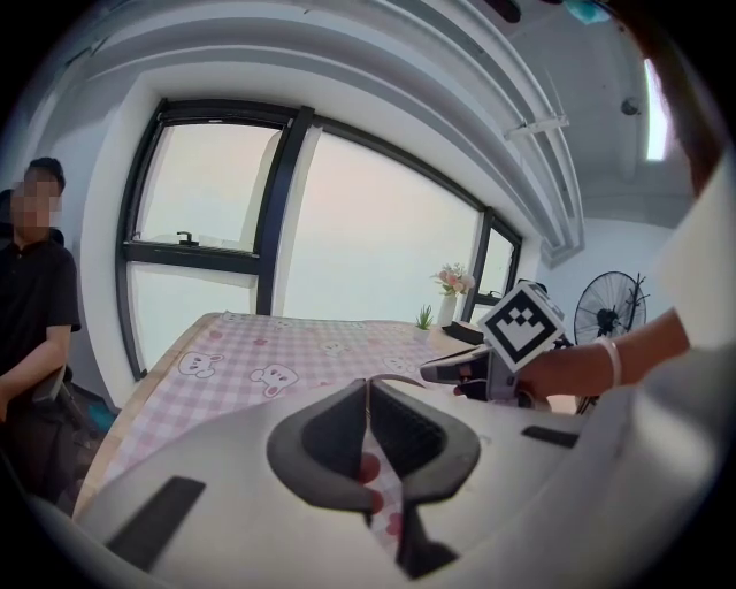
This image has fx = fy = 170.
> depth of the surface at (477, 216) relative to the surface at (281, 194), how much more
Measure in millimeters. Format: JSON
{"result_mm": 707}
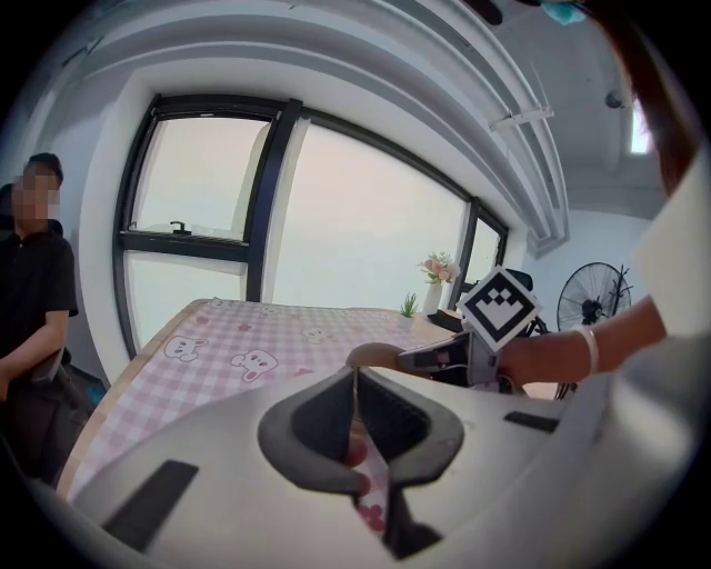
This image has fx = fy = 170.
> depth of the surface at (369, 272) relative to the surface at (251, 356), how much more
Measure in millimeters. Format: JSON
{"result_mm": 867}
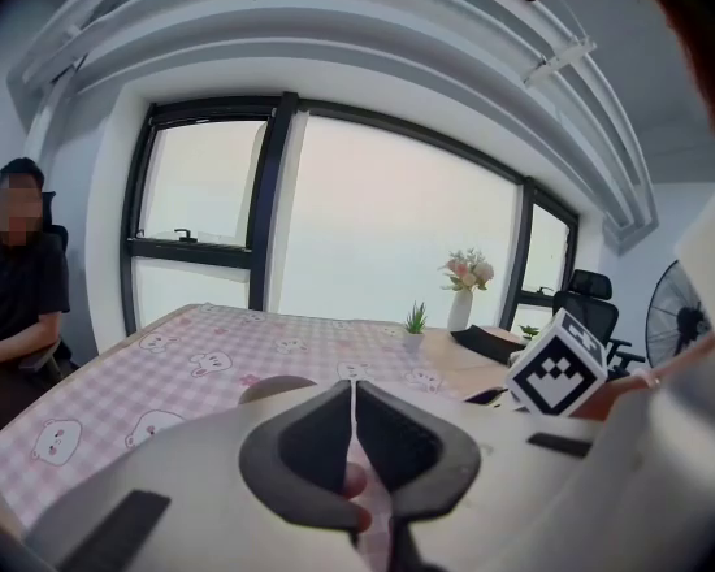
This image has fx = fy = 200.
> depth of the surface at (503, 272) relative to the surface at (315, 359), how much more
Measure in millimeters. Format: JSON
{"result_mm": 853}
